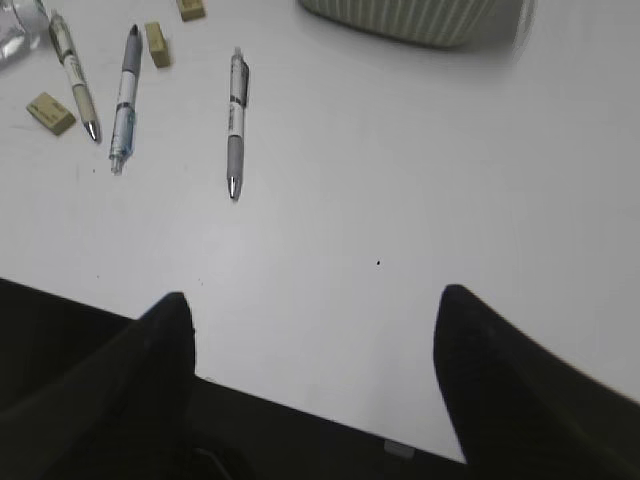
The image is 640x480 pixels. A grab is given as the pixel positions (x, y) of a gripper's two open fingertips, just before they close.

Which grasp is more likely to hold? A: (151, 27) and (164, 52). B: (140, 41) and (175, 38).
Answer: B

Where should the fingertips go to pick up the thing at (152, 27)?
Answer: [[140, 54], [179, 46]]

